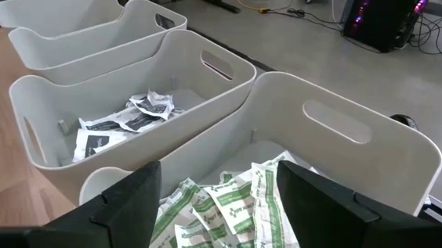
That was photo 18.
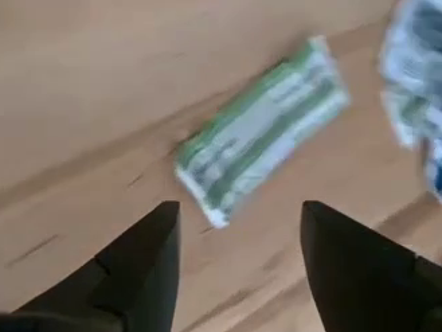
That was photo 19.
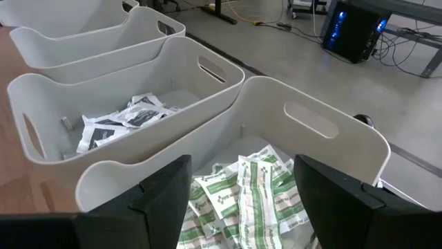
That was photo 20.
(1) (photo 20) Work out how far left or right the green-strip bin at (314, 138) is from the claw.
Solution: right by 78 millimetres
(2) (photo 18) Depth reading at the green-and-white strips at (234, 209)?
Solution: 162 millimetres
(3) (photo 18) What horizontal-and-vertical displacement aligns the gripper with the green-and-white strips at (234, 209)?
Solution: right by 11 millimetres / down by 50 millimetres
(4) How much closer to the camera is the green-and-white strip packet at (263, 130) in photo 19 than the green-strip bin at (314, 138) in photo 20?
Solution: 38 millimetres
